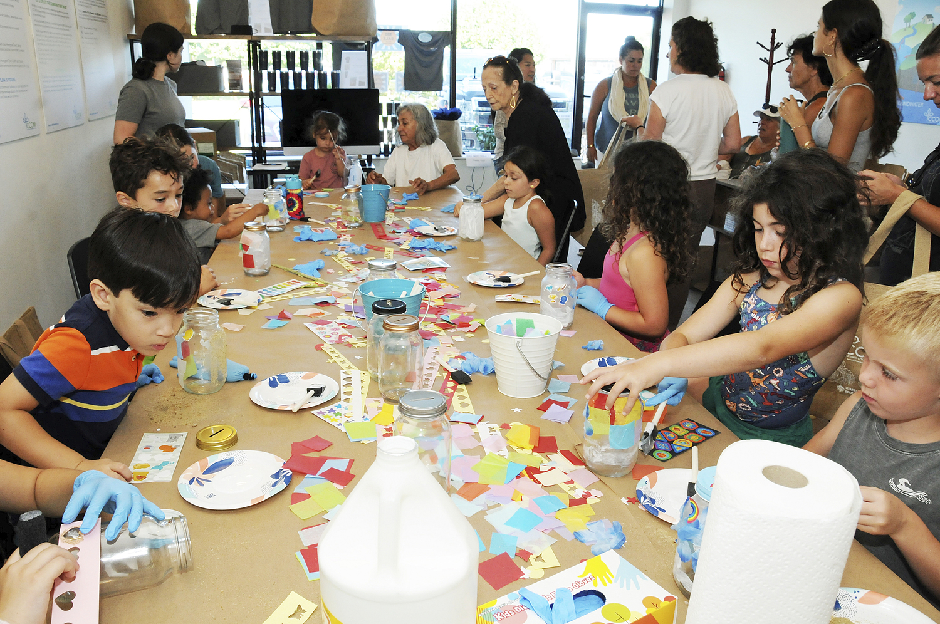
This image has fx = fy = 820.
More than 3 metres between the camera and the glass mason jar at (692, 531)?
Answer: No
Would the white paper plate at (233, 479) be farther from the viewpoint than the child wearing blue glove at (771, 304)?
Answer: No
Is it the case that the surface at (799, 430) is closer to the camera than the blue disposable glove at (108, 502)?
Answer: No
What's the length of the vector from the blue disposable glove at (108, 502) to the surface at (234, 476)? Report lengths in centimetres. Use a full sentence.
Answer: Measured point to point, the blue disposable glove at (108, 502) and the surface at (234, 476) are 20 centimetres apart.
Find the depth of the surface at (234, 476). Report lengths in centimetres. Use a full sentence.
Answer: The camera sees the surface at (234, 476) at a depth of 127 centimetres.
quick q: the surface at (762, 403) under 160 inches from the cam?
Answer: Yes
